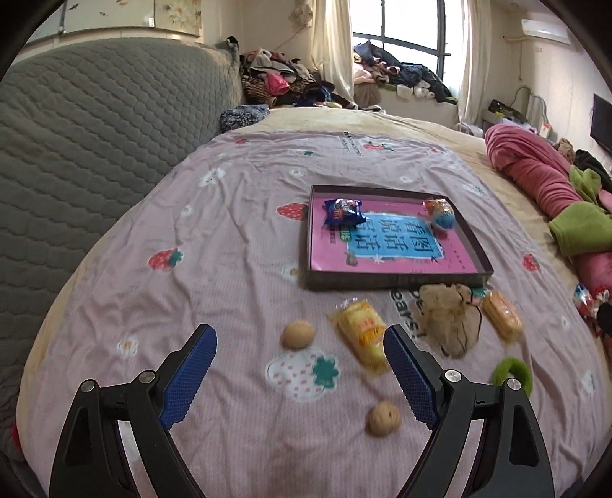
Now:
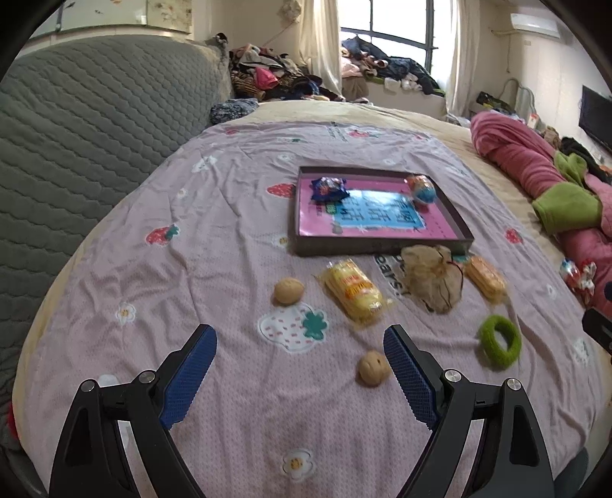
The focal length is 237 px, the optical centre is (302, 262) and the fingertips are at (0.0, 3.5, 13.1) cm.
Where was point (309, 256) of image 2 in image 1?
[321, 290]
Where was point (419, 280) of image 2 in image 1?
[436, 323]
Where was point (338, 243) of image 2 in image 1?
[352, 277]
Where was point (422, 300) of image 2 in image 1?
[438, 344]
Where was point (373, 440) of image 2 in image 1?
[377, 488]
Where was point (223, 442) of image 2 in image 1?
[229, 486]
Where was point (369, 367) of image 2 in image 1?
[379, 420]
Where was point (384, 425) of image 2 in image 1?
[389, 474]
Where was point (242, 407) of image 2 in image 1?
[249, 455]
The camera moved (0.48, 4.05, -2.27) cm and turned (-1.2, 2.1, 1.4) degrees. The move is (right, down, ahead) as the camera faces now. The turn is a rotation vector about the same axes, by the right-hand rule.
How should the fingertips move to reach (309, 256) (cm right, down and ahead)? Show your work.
Match in image 1: (321, 290)
Lens distortion: small
Corrected for the turn = (321, 290) rotated by (1.2, -2.1, -1.4) degrees = (313, 285)
Disparity in y = 285 - 256 = 29 px
Pixels from centre = 285 - 262 = 23 px
Depth = (focal length · move down - pixels from centre · move ahead) / disparity = (237 · 4.05 - 23 · (-2.27)) / 29 = (959.85 - (-52.21)) / 29 = 1012.06 / 29 = 34.9 cm
Right of the camera = (x - centre x) · depth / focal length = (309 - 302) · 34.9 / 237 = 1.0 cm
Down from the camera = (y - centre y) · depth / focal length = (256 - 262) · 34.9 / 237 = -0.9 cm
From the fingertips = (right, down, depth) - fingertips = (1.0, -0.9, 34.9) - (0.0, 3.5, 13.1) = (1.0, -4.4, 21.8) cm
Between the fingers? no
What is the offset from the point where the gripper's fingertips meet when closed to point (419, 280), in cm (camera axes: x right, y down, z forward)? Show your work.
Match in image 1: (436, 323)
Lens distortion: too large to triangulate
Estimated depth ≈ 26.9 cm
Right of the camera ≈ 14.6 cm
Down from the camera ≈ 2.3 cm
From the fingertips = (right, down, depth) - fingertips = (14.6, 2.3, 26.9) - (0.0, 3.5, 13.1) = (14.6, -1.2, 13.8) cm
Between the fingers? no
